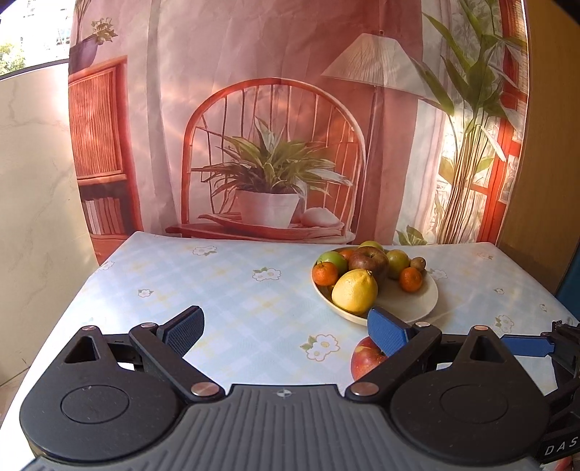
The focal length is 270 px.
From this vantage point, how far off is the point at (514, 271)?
0.441 m.
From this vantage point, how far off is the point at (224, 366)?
0.270 m.
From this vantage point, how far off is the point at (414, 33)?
0.402 m.
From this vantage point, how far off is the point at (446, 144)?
0.541 m.
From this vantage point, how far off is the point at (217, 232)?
0.647 m.
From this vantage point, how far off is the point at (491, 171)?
0.564 m.
